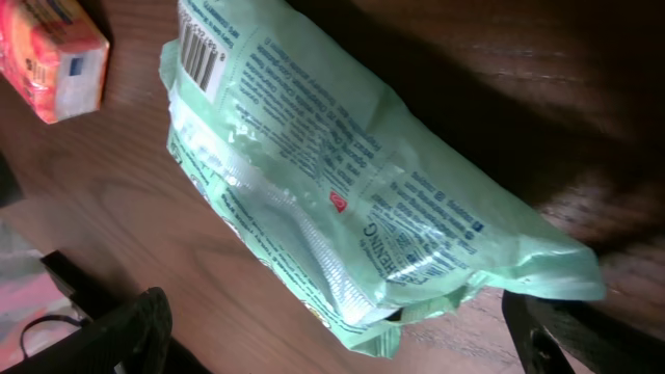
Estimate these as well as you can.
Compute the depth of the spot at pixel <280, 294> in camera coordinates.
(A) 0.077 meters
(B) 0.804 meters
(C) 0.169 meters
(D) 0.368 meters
C
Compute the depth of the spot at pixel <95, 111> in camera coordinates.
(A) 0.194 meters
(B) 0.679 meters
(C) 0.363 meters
A
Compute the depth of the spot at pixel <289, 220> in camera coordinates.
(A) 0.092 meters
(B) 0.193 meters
A
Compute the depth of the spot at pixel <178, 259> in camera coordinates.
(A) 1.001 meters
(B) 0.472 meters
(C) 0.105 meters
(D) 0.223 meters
D
